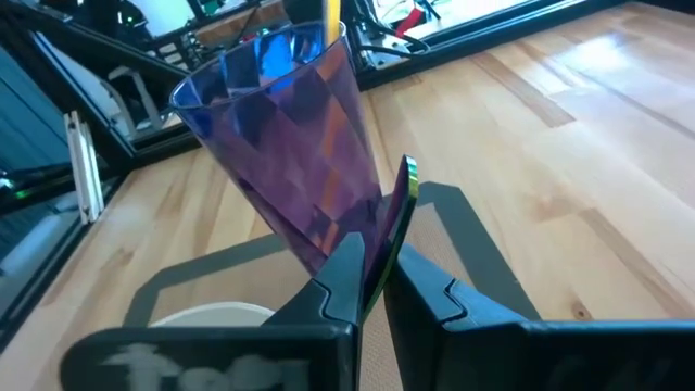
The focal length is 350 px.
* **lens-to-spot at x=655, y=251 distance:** 19.8 cm
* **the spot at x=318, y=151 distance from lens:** 16.1 cm
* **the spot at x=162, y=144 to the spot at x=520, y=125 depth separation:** 19.8 cm
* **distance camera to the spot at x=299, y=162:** 16.1 cm
